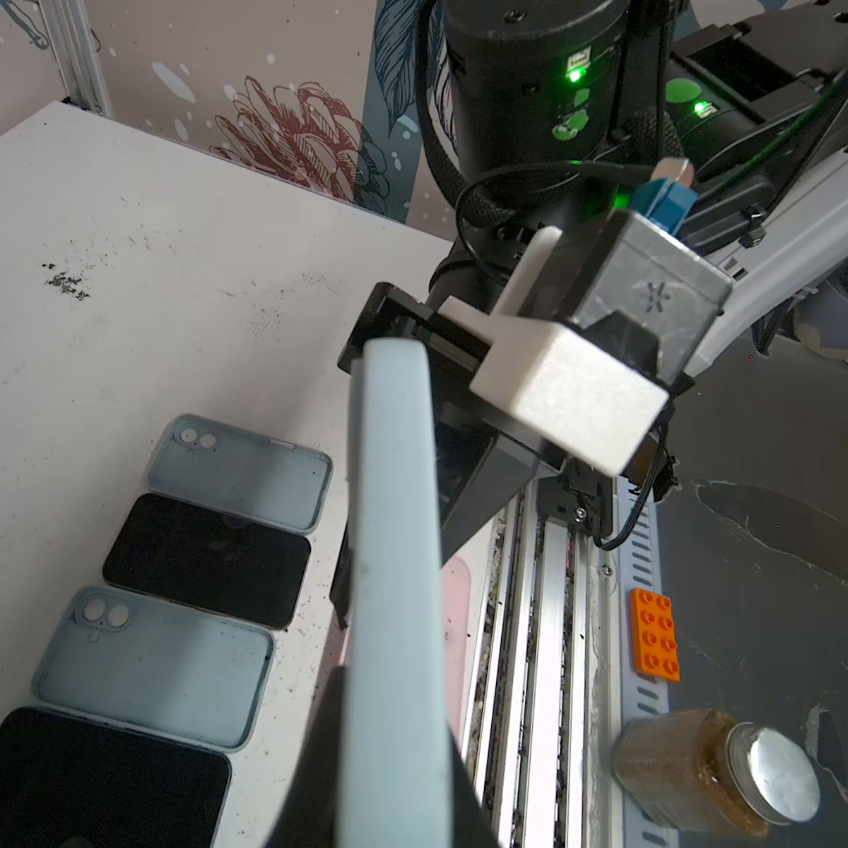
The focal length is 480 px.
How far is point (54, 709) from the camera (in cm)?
31.1
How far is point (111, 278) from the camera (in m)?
0.52
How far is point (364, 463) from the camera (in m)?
0.07
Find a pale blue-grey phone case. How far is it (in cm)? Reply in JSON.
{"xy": [150, 663], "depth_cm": 33.6}
